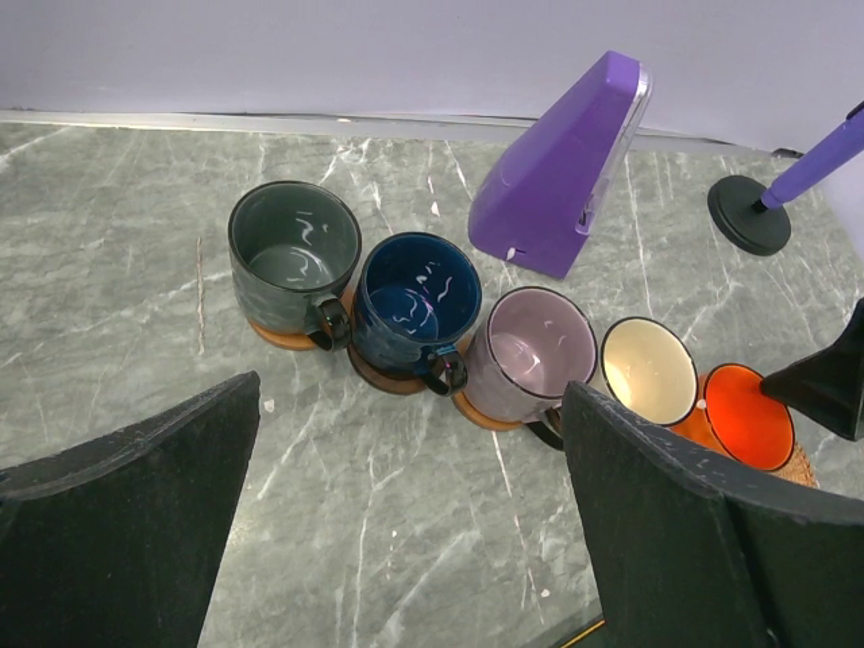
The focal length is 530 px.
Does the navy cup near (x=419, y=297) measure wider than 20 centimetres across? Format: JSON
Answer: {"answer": false}
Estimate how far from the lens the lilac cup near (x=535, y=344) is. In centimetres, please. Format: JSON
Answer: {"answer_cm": 45.0}
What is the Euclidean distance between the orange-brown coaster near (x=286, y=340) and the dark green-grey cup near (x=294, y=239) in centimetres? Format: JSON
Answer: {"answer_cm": 8.1}
